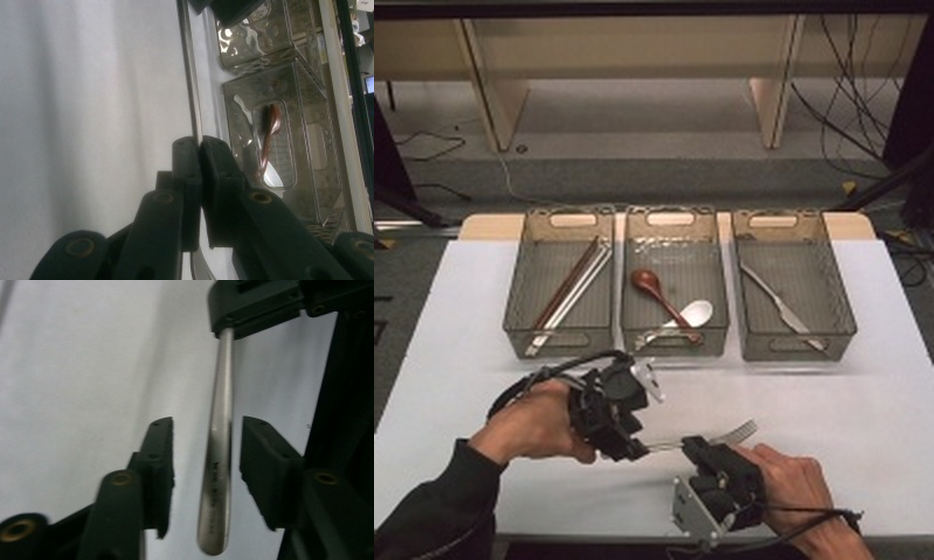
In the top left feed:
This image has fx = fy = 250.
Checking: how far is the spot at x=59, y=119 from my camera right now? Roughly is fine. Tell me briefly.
12 cm from the camera.
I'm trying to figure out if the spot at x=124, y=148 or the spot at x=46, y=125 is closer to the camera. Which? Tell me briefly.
That would be the spot at x=46, y=125.
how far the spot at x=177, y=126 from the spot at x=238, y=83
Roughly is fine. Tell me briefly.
The distance is about 10 cm.
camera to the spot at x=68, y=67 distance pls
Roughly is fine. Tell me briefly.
Looks like 13 cm.
